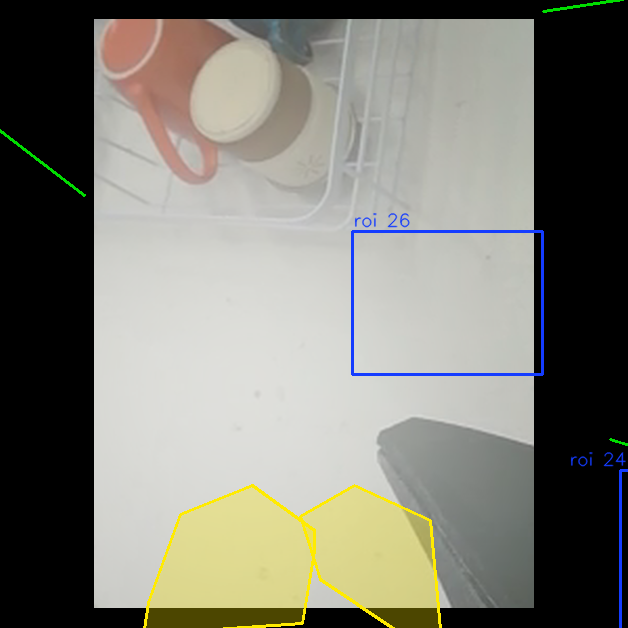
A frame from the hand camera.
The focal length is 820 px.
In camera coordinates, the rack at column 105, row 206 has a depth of 67.4 centimetres.
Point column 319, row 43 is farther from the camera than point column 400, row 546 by 7.4 centimetres.
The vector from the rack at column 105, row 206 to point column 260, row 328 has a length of 20.0 centimetres.
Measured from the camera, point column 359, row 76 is 54.7 centimetres away.
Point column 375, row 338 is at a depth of 51.6 centimetres.
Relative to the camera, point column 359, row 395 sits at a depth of 51.7 centimetres.
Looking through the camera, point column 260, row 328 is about 56.6 centimetres away.
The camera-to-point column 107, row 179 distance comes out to 67.4 centimetres.
